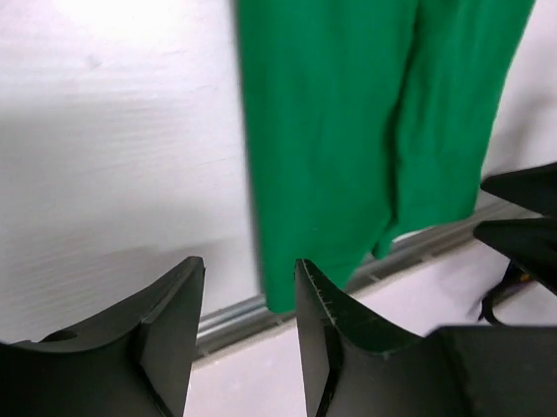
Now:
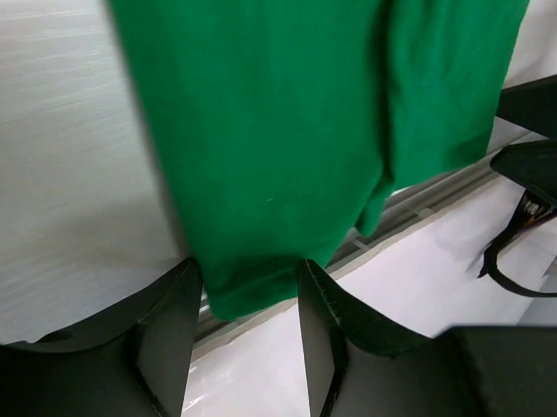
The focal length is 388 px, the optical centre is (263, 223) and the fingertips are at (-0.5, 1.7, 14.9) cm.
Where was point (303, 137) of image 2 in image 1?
[337, 192]
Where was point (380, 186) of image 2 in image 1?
[389, 226]
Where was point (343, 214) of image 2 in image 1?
[362, 242]
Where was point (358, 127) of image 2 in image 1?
[374, 188]
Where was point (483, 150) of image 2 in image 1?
[472, 212]
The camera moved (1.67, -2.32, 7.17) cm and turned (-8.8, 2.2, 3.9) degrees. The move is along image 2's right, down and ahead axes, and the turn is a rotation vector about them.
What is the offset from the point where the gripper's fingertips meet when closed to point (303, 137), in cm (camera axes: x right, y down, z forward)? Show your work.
Same point in image 1: (337, 192)
Lens distortion: small
Without the rotation = (337, 192) rotated by (8.8, -2.2, -3.9) degrees = (319, 127)
Parallax in x = 319 − 303 = 16 px
Pixels from centre = 319 − 263 = 56 px
Depth = (focal length × move right − pixels from centre × move ahead) ÷ parallax = (388 × 1.67 − 56 × 7.17) ÷ 16 = (647.96 − 401.52) ÷ 16 = 246.44 ÷ 16 = 15.4 cm
Right of the camera = (x − centre x) × depth ÷ focal length = (303 − 263) × 15.4 ÷ 388 = 1.6 cm
Down from the camera = (y − centre y) × depth ÷ focal length = (137 − 223) × 15.4 ÷ 388 = -3.4 cm
From the fingertips = (right, down, depth) − fingertips = (1.6, -3.4, 15.4) − (-0.5, 1.7, 14.9) = (2.1, -5.1, 0.5) cm
Between the fingers? no
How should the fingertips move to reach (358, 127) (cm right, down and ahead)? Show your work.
Same point in image 1: (374, 188)
Lens distortion: small
Without the rotation = (374, 188) rotated by (8.8, -2.2, -3.9) degrees = (356, 120)
Parallax in y = 120 − 127 = -7 px, too small to triangulate
Estimated depth ≈ 16.6 cm
Right of the camera = (x − centre x) × depth ÷ focal length = (358 − 263) × 16.6 ÷ 388 = 4.1 cm
Down from the camera = (y − centre y) × depth ÷ focal length = (127 − 223) × 16.6 ÷ 388 = -4.1 cm
From the fingertips = (right, down, depth) − fingertips = (4.1, -4.1, 16.6) − (-0.5, 1.7, 14.9) = (4.6, -5.8, 1.7) cm
Between the fingers? no
